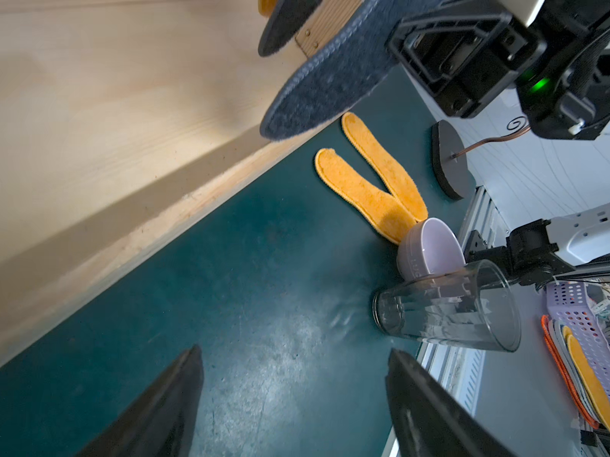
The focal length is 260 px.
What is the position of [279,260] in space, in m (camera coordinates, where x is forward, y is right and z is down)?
(0.292, -0.030, 0.033)

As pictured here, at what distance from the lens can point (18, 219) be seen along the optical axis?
0.571 feet

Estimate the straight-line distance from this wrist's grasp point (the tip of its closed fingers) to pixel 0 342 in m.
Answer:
0.153

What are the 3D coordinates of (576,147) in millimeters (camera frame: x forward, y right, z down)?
(596, 613, -172)

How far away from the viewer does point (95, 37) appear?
0.237m

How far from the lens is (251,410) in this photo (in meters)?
0.233

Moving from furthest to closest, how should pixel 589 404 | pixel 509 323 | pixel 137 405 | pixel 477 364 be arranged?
pixel 589 404 → pixel 477 364 → pixel 509 323 → pixel 137 405

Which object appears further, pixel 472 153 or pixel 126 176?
pixel 472 153

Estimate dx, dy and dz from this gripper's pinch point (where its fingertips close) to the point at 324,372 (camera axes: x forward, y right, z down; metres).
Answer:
(0.190, 0.024, 0.099)

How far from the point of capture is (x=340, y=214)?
1.220ft

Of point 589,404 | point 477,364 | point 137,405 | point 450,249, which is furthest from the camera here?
point 589,404

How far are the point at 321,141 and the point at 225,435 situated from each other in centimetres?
35.1

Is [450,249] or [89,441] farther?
[450,249]

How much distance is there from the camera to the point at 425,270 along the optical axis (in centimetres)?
34.6

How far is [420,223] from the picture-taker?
0.386m

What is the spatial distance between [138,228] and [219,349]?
12.2 cm

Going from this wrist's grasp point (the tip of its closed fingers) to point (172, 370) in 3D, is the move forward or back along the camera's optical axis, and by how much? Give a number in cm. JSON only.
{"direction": "back", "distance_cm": 2.1}

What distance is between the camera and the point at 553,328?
2.108 ft

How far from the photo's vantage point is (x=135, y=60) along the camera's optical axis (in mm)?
254

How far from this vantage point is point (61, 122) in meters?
0.204

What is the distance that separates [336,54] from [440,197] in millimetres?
503

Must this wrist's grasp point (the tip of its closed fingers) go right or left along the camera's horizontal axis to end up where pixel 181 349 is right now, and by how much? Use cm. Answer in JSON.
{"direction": "left", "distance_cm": 10.0}

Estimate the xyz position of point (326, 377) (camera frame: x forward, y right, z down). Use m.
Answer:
(0.286, 0.023, 0.152)

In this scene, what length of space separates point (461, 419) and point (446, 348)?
424mm

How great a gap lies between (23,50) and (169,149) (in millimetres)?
129

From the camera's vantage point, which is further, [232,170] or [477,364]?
[477,364]

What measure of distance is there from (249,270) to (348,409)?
18.2cm
